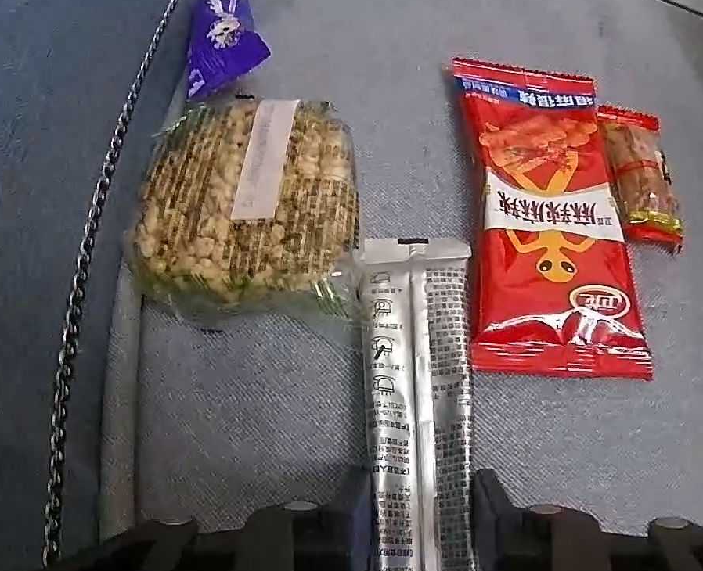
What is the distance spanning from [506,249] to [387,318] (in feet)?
0.17

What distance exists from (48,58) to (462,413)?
0.516 feet

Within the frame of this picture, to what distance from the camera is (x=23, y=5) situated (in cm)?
12.5

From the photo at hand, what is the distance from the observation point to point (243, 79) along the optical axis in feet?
0.83

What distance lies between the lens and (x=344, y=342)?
0.19 meters

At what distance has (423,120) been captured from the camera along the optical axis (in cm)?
23.4

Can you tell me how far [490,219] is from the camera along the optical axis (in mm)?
200

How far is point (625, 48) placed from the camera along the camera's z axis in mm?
251

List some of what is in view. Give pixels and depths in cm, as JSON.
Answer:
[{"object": "grey sofa cushion", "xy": [676, 484], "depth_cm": 16.0}, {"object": "silver stick pack", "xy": [417, 414], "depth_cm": 16.2}]

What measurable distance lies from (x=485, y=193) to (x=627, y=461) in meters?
0.11

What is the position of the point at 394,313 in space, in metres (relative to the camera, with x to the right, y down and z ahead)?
(0.013, 0.008, 0.179)

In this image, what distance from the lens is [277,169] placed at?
0.627ft

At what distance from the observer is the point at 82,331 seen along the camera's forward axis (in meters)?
0.17

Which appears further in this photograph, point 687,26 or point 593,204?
point 687,26

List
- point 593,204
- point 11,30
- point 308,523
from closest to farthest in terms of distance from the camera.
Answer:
1. point 308,523
2. point 11,30
3. point 593,204

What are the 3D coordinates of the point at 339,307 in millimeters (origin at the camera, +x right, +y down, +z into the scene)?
(-4, 7, 192)

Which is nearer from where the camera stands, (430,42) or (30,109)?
(30,109)

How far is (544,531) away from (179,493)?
121 mm
